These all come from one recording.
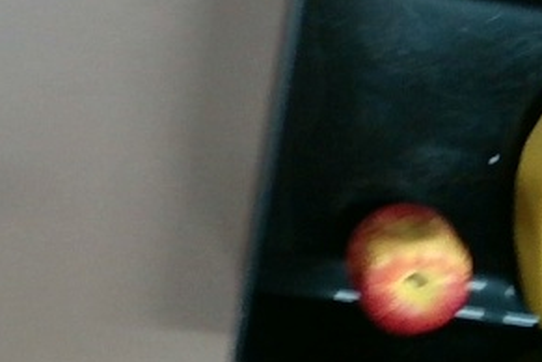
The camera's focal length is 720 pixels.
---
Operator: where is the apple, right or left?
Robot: Right.
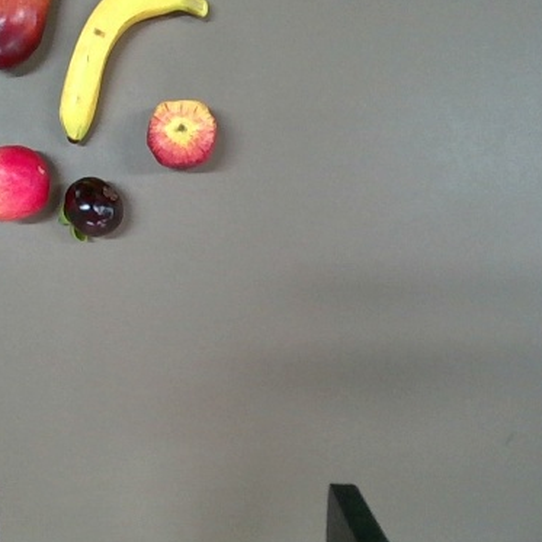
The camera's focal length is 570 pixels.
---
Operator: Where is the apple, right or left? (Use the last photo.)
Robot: Left.
